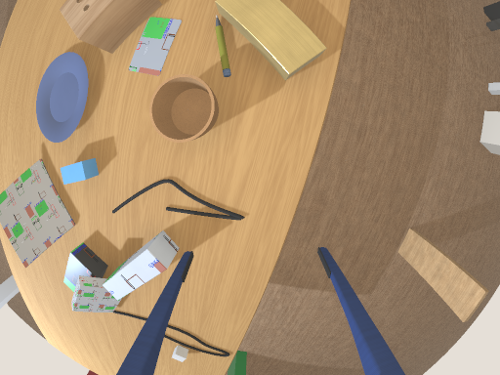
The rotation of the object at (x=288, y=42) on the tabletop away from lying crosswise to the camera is 50 degrees.
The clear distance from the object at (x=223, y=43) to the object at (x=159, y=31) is 0.049 m.
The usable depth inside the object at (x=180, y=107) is 0.047 m.
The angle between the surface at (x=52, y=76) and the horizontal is 20 degrees.
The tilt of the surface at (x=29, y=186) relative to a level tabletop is 37 degrees.
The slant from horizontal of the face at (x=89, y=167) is 90 degrees.
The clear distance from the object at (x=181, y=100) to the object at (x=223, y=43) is 0.024 m.
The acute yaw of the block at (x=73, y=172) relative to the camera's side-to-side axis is 7 degrees.
